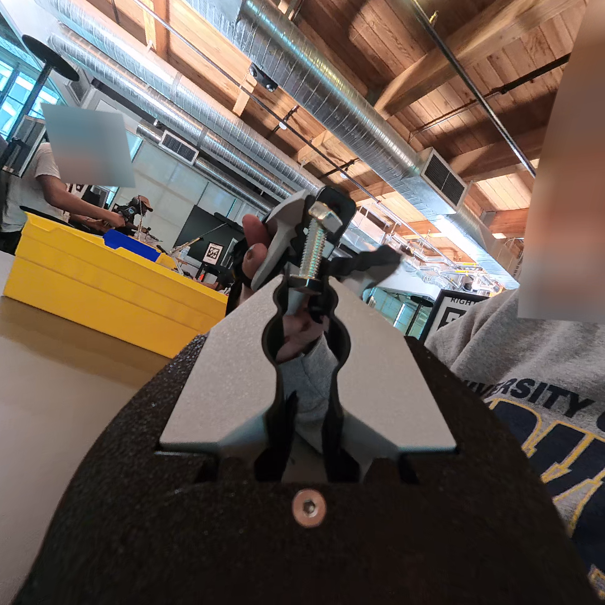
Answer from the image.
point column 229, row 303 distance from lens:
0.3 m
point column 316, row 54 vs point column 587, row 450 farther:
point column 316, row 54
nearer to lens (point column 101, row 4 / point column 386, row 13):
point column 386, row 13
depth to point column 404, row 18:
2.5 m
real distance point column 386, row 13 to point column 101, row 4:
4.1 m
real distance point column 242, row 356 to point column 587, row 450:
0.3 m
